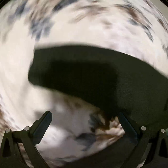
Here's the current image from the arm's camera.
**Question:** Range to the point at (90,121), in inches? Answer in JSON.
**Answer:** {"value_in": 4.6}

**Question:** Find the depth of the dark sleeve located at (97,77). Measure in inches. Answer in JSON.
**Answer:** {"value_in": 4.3}

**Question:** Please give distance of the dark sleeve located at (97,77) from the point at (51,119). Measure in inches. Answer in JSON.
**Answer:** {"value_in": 3.5}

